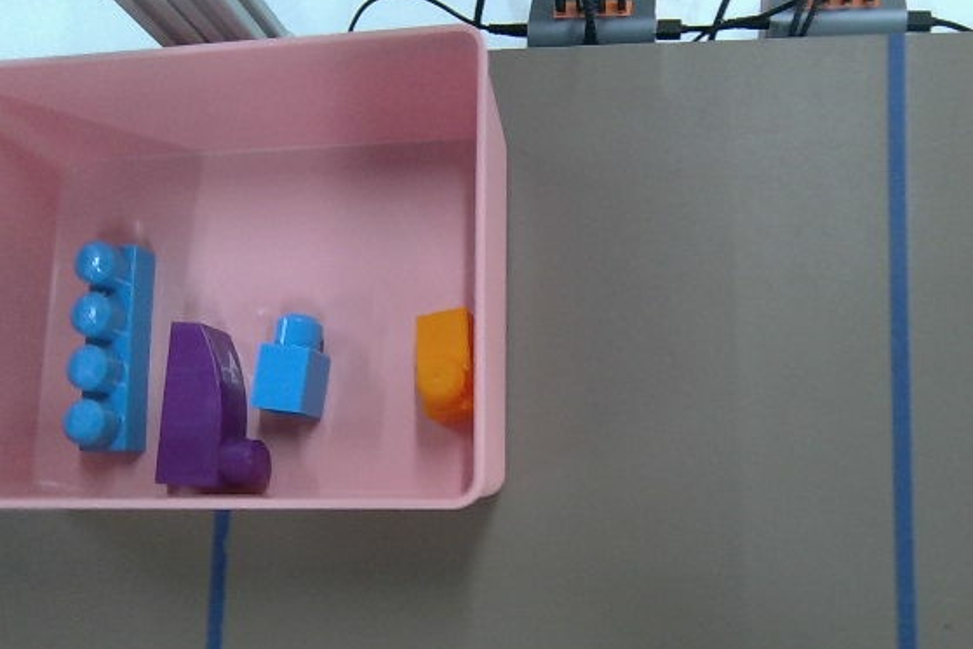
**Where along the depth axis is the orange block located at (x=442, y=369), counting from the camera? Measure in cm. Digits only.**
42.5

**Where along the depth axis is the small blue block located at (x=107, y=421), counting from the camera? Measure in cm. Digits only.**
47.2

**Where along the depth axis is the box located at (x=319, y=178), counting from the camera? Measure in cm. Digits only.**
51.3

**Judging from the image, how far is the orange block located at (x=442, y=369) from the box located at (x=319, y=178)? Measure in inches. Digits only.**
7.0

